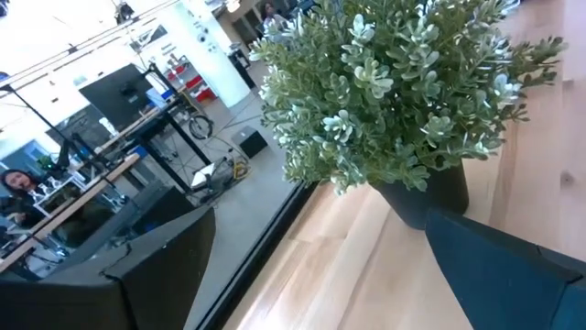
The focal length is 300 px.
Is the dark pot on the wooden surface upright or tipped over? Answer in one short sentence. The pot is standing upright.
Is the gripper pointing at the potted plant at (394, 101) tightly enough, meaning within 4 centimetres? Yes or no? No
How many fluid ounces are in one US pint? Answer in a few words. 16 fluid ounces
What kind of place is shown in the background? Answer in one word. Office
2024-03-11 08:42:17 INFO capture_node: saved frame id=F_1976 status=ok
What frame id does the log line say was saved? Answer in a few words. F_1976
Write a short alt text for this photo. Leafy plant between two dark gripper fingers
